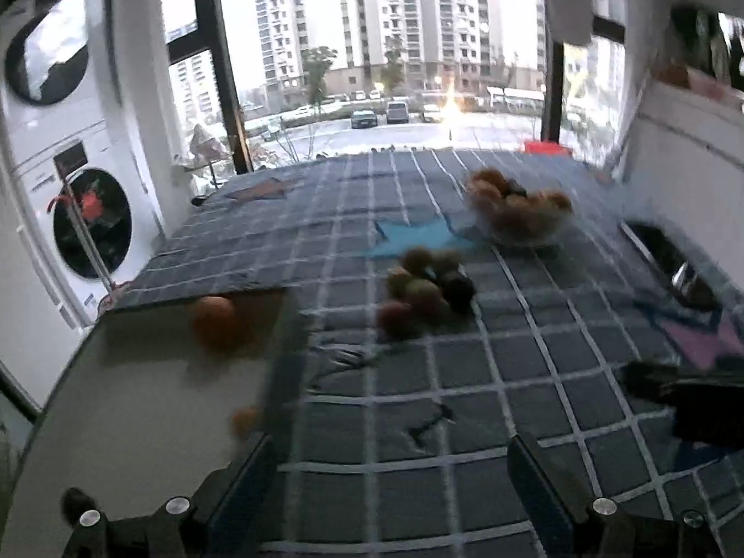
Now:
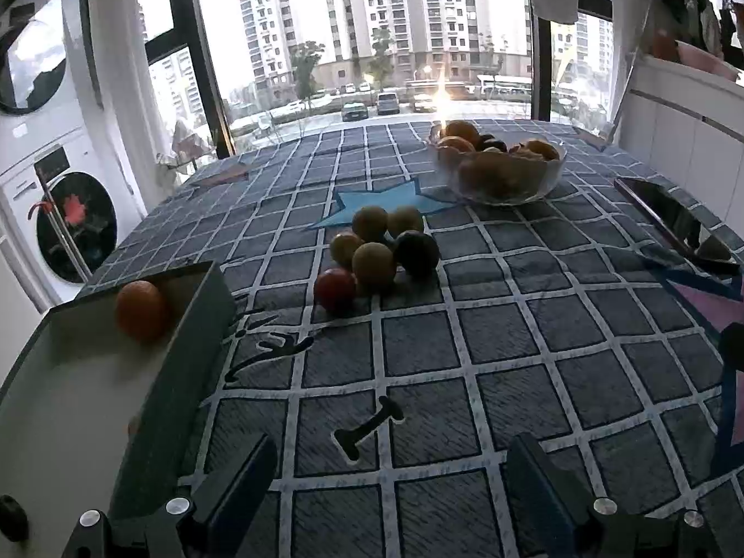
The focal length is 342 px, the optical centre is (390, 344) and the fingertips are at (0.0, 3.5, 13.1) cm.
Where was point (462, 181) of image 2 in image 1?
[490, 225]
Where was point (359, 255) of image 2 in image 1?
[413, 290]
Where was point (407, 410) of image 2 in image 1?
[456, 413]
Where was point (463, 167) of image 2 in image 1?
[492, 213]
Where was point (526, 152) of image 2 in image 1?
[545, 203]
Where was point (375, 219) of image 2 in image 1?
[423, 259]
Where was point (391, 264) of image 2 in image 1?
[439, 300]
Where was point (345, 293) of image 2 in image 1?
[404, 322]
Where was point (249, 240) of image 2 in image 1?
[303, 262]
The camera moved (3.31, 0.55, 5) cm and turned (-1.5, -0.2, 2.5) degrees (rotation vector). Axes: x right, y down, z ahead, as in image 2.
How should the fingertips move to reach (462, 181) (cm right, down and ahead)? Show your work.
Match in image 1: (490, 225)
Lens distortion: too large to triangulate
Estimated depth ≈ 24.9 cm
Right of the camera ≈ 5.7 cm
Down from the camera ≈ -13.1 cm
From the fingertips = (right, down, depth) − fingertips = (5.7, -13.1, 24.9) − (0.0, 3.5, 13.1) = (5.7, -16.6, 11.8) cm
Between the fingers? no
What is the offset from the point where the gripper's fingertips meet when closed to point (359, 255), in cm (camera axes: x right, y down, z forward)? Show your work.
Match in image 1: (413, 290)
Lens distortion: small
With the camera's turn undone = (413, 290) rotated by (1.5, 0.2, -2.5) degrees = (412, 280)
Shift in x = 412 − 359 = 53 px
Pixels from centre = 412 − 390 = 22 px
Depth = (focal length × move right − pixels from centre × move ahead) ÷ shift = (342 × 3.31 − 22 × 5) ÷ 53 = (1132.02 − 110) ÷ 53 = 1022.02 ÷ 53 = 19.3 cm
Right of the camera = (x − centre x) × depth ÷ focal length = (359 − 390) × 19.3 ÷ 342 = -1.7 cm
Down from the camera = (y − centre y) × depth ÷ focal length = (255 − 344) × 19.3 ÷ 342 = -5.0 cm
From the fingertips = (right, down, depth) − fingertips = (-1.7, -5.0, 19.3) − (0.0, 3.5, 13.1) = (-1.7, -8.5, 6.2) cm
Between the fingers? no
